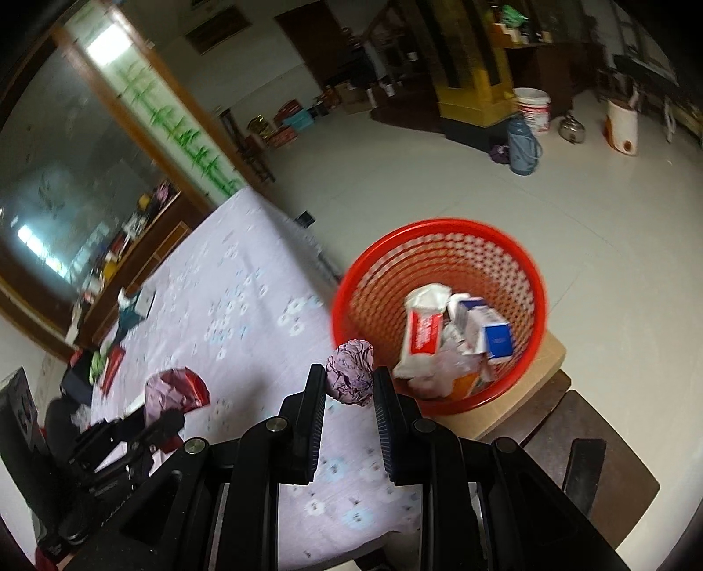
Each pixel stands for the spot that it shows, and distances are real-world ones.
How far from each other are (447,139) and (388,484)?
7.577 feet

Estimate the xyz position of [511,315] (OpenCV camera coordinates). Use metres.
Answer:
(0.183, 0.014, 0.259)

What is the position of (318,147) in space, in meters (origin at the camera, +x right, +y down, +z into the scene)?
(-0.333, -1.828, 2.784)

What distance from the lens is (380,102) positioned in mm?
2569

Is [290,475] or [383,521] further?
[383,521]

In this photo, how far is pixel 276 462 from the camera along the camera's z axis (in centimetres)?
6.8

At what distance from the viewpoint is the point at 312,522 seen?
0.184 metres

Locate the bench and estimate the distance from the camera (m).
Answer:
[245,308], 0.401 m

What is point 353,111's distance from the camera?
303.2 cm

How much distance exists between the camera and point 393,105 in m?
2.355

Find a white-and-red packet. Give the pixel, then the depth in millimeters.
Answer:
(421, 334), 330 millimeters

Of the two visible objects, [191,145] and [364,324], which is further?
[191,145]

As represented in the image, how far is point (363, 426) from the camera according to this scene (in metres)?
0.222

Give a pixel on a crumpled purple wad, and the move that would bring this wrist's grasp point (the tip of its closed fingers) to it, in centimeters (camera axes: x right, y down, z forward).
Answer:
(352, 371), offset (0.1, -0.6, -1.1)

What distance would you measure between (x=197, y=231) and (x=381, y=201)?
123.2 cm

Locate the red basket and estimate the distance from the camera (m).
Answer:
(440, 308), 0.329 m

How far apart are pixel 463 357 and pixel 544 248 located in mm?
1107

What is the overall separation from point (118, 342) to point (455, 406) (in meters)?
0.947

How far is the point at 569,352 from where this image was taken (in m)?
0.747

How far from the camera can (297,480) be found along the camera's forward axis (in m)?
0.067

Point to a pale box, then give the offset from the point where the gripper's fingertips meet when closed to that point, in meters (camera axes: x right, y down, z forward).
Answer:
[519,395], offset (0.238, 0.093, 0.174)

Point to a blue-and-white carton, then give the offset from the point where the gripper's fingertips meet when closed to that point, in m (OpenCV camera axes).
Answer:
[487, 329], offset (0.144, -0.009, 0.122)

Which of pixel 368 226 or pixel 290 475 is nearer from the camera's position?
pixel 290 475
